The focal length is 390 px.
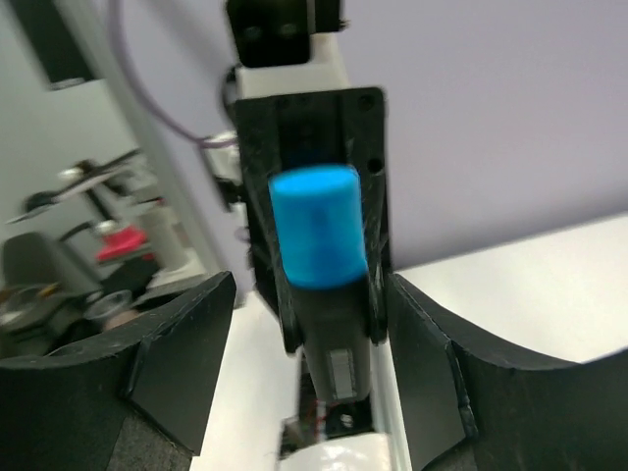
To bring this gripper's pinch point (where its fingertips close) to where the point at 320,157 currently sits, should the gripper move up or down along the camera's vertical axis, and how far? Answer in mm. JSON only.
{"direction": "up", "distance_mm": 56}

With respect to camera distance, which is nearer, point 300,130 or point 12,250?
point 300,130

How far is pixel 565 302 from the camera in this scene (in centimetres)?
57.8

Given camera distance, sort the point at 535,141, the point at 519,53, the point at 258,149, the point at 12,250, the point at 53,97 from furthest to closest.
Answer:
1. the point at 12,250
2. the point at 53,97
3. the point at 535,141
4. the point at 519,53
5. the point at 258,149

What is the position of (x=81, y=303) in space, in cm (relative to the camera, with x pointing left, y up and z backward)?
(160.1, -47.2, -253.7)

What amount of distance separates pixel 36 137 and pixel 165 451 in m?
2.62

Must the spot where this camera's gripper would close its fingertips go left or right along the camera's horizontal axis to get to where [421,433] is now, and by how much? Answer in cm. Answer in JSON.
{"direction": "right", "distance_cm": 3.0}

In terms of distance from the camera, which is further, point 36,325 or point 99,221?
point 36,325

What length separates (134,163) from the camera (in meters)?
0.90

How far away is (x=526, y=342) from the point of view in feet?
1.76

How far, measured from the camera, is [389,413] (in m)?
0.51

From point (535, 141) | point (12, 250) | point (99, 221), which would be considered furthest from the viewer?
point (12, 250)

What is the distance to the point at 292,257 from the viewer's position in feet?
0.40

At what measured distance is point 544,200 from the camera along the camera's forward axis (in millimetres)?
762

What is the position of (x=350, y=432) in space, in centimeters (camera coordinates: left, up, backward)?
(-3.6, -25.7, -49.3)

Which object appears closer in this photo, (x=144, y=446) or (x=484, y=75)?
(x=144, y=446)

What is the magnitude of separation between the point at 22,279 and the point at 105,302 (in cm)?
202.2

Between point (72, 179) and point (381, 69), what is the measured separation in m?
1.09

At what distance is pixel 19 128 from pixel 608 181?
2647 millimetres

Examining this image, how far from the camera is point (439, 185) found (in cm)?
74.9

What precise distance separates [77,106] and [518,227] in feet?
7.27

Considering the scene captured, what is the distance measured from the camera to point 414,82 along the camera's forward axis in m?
0.67

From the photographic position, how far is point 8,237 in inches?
93.69

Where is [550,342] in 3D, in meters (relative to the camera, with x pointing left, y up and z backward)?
(-0.314, -0.152, -0.525)

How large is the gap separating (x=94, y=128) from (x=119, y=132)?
136 mm

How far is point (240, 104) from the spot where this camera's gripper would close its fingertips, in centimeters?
9.6

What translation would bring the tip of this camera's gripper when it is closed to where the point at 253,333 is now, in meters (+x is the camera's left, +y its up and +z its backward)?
(0.128, -0.176, -0.599)
